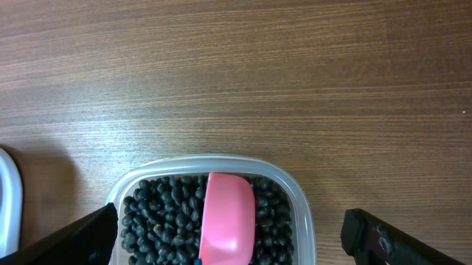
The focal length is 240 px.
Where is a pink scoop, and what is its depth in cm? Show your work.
Location: (228, 224)
Edge pixels: (203, 218), (254, 223)
Size in pixels = √((254 - 203)² + (223 - 218)²) = 51 px
Physical size ≈ 3.4 cm
Depth = focal length · physical size / size in pixels = 240 · 3.4 / 51 = 16.0 cm
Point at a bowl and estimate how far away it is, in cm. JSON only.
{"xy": [202, 164], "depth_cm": 17.9}
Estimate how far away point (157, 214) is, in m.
0.19
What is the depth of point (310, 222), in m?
0.16
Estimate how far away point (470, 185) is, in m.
0.20
